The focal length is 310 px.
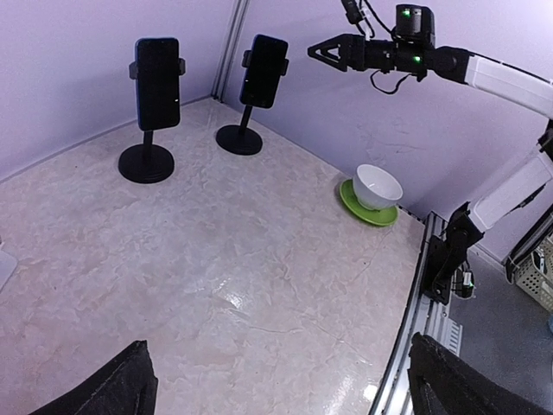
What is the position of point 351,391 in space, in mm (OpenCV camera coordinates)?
(100, 247, 354)

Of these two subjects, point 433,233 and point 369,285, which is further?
point 433,233

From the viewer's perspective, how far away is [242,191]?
23.13 inches

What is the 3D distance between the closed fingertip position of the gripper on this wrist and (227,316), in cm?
31.7

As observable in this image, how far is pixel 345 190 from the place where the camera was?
674 mm

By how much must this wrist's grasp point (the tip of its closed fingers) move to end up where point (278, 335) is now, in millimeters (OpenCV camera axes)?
(1, 123, 297)

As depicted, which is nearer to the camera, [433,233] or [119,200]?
[119,200]

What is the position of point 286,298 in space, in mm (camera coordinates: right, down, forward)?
(13, 135, 441)

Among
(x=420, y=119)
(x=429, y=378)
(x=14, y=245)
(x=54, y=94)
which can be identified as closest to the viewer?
(x=429, y=378)

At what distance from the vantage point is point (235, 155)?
674 mm

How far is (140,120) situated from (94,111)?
0.247 metres

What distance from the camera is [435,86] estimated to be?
620mm

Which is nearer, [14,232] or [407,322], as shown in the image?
[14,232]

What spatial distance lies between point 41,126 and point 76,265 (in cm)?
31.2

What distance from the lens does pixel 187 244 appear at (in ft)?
1.502

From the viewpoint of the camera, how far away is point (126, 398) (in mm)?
76

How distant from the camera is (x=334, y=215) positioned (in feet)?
2.031

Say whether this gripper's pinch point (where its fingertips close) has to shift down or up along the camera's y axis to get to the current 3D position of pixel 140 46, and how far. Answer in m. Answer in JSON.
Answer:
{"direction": "up", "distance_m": 0.286}

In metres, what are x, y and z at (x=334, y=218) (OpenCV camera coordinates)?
(0.117, 0.021, 0.613)

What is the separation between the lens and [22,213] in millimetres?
381

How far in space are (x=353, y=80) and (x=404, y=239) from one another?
0.410 meters

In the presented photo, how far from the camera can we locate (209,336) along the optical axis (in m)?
0.360

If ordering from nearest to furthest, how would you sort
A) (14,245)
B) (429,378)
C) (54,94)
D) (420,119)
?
(429,378)
(14,245)
(54,94)
(420,119)

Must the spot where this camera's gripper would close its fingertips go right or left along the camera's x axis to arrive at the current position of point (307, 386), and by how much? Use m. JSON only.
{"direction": "right", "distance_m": 0.037}

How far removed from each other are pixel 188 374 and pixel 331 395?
184mm

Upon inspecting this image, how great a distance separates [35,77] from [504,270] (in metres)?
1.169

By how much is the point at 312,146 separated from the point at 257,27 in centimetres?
38.5
